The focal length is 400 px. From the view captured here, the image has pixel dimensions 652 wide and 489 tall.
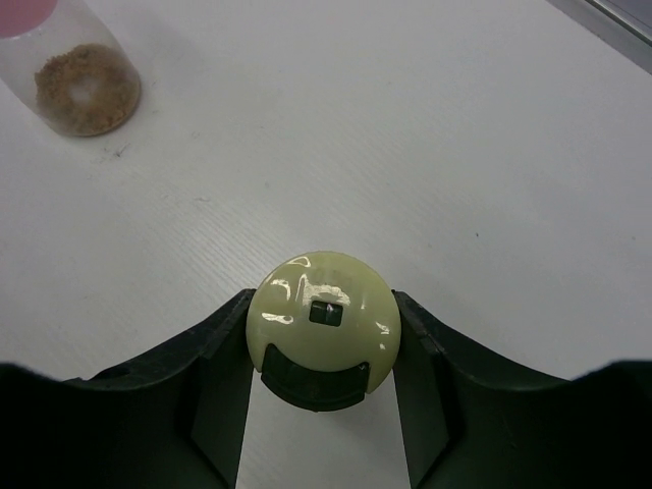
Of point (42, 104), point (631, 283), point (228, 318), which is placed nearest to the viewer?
point (228, 318)

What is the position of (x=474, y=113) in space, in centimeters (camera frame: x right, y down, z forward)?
(9.8, -8.4, 25.9)

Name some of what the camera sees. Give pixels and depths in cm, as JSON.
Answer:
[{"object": "shaker", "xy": [321, 307], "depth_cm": 11.9}]

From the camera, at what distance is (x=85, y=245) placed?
224 millimetres

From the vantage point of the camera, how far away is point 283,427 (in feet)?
0.68

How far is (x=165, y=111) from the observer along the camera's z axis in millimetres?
246

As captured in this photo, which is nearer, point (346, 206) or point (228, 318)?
point (228, 318)

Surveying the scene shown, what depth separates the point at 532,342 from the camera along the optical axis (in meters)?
0.23

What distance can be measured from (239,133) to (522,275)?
0.19m

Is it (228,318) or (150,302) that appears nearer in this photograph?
(228,318)

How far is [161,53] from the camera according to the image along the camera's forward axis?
0.26 m

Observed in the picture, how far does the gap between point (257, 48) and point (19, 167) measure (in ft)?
0.53

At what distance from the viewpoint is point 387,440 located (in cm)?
20.9

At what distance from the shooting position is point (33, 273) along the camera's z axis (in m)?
0.22

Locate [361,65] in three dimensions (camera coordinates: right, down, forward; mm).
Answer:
(25, -116, 262)

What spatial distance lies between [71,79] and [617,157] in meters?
0.33

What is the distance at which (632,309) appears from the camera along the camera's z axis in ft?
0.77

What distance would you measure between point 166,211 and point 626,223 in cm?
28.0
